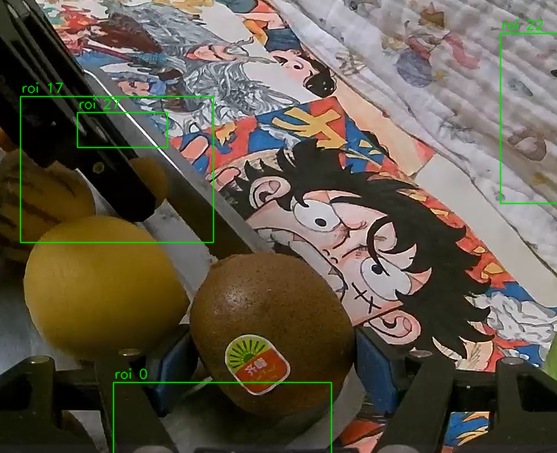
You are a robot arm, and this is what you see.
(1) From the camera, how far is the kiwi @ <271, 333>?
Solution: 12.2 cm
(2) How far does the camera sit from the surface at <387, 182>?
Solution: 30.5 cm
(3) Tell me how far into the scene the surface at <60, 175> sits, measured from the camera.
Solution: 15.7 cm
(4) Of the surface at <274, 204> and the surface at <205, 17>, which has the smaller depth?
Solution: The surface at <274, 204>
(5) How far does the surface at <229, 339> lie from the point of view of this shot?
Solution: 12.3 cm
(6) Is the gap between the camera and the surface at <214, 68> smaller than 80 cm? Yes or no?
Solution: Yes
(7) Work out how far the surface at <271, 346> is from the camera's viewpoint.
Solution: 12.1 cm
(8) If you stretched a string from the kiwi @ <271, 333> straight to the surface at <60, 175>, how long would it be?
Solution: 10.9 cm
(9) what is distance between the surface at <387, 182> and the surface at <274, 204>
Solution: 9.9 cm
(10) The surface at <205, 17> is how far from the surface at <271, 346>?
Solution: 38.6 cm
